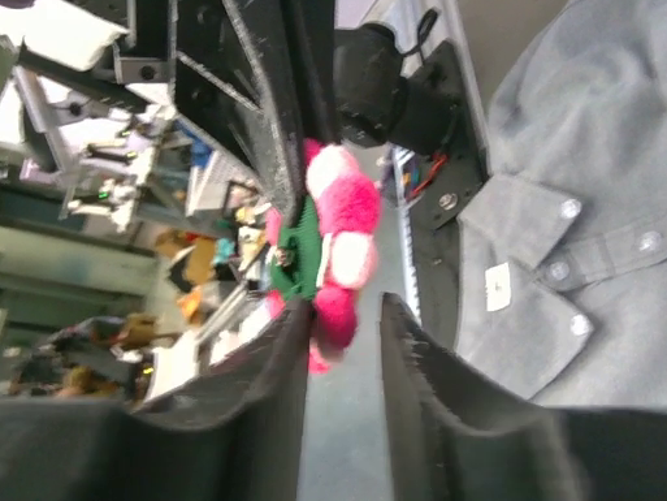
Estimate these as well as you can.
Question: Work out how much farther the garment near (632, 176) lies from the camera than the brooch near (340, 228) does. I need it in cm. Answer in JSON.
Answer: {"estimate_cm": 17.3}

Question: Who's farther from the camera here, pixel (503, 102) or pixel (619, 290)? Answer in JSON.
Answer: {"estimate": "pixel (503, 102)"}

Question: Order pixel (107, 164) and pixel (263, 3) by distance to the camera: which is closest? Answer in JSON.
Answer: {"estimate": "pixel (263, 3)"}

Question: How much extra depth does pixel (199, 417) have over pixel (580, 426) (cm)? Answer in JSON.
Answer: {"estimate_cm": 3.5}

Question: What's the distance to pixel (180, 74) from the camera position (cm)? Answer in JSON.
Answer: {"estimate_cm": 18.6}

